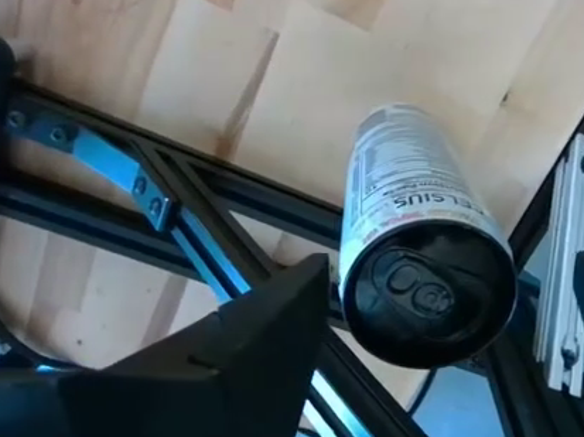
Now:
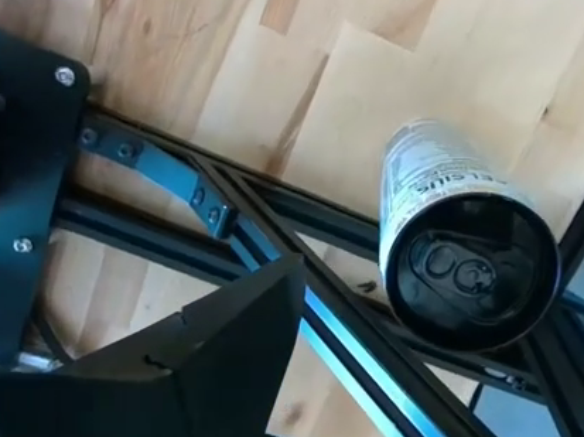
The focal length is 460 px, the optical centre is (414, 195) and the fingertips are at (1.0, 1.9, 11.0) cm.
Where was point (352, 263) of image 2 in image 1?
[307, 248]
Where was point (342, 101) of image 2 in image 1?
[296, 82]
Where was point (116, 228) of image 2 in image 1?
[57, 214]
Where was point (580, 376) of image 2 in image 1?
[525, 368]
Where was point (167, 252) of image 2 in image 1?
[115, 239]
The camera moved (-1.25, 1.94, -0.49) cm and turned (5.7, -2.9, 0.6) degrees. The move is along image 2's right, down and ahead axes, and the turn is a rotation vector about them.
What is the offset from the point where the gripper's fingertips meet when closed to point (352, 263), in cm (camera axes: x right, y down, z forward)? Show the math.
Match in image 1: (307, 248)
Lens distortion: small
Without the rotation = (307, 248) rotated by (-5.7, 2.9, -0.6) degrees = (331, 295)
Parallax in y = 295 - 263 = 32 px
Pixels from centre = 295 - 195 = 100 px
Depth = (focal length × move down - pixels from centre × move ahead) / parallax = (460 × 1.94 - 100 × (-0.49)) / 32 = (892.4 - (-49)) / 32 = 941.4 / 32 = 29.4 cm
Right of the camera = (x - centre x) × depth / focal length = (352 - 414) × 29.4 / 460 = -4.0 cm
Down from the camera = (y - centre y) × depth / focal length = (263 - 195) × 29.4 / 460 = 4.3 cm
Offset = (right, down, depth) - fingertips = (-4.0, 4.3, 29.4) - (1.0, 1.9, 11.0) = (-5.0, 2.4, 18.4) cm
Between the fingers? no
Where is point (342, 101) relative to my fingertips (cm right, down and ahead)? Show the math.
Match in image 1: (296, 82)
Lens distortion: small
Without the rotation = (296, 82) rotated by (-5.7, 2.9, -0.6) degrees = (322, 132)
Parallax in y = 132 - 101 = 31 px
Pixels from centre = 132 - 195 = -63 px
Depth = (focal length × move down - pixels from centre × move ahead) / parallax = (460 × 1.94 - (-63) × (-0.49)) / 31 = (892.4 - 30.87) / 31 = 861.53 / 31 = 27.8 cm
Right of the camera = (x - centre x) × depth / focal length = (342 - 414) × 27.8 / 460 = -4.4 cm
Down from the camera = (y - centre y) × depth / focal length = (101 - 195) × 27.8 / 460 = -5.7 cm
Offset = (right, down, depth) - fingertips = (-4.4, -5.7, 27.8) - (1.0, 1.9, 11.0) = (-5.4, -7.6, 16.8) cm
Between the fingers? no
